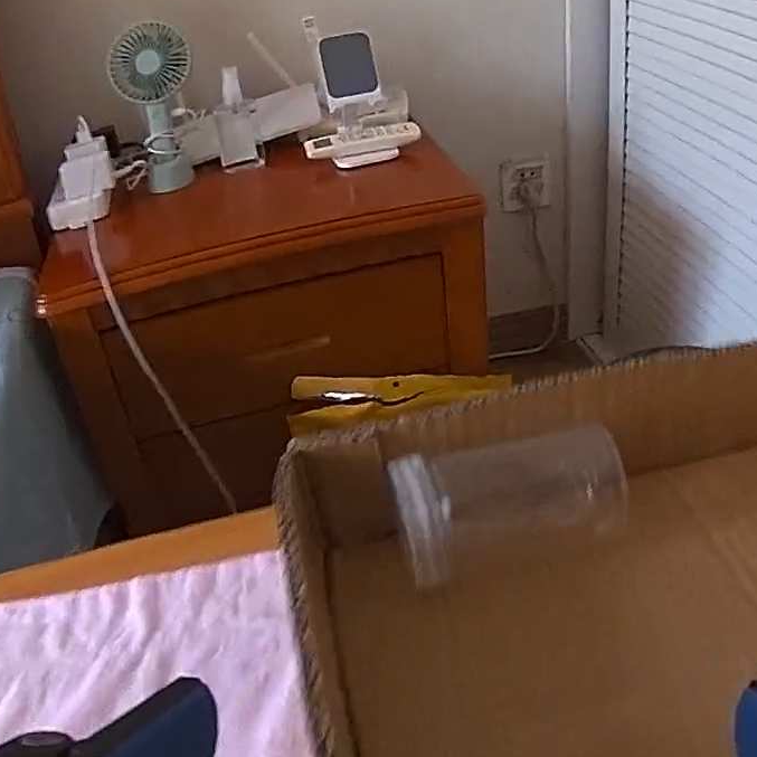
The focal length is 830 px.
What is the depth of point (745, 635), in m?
0.31
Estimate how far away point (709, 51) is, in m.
0.90
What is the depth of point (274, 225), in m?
0.81
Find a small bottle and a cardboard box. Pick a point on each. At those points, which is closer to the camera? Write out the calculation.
Small bottle: pixel (508, 499), depth ≈ 32.7 cm
Cardboard box: pixel (527, 746), depth ≈ 28.4 cm
Compare the depths: 28.4 < 32.7
Closer to the camera: cardboard box
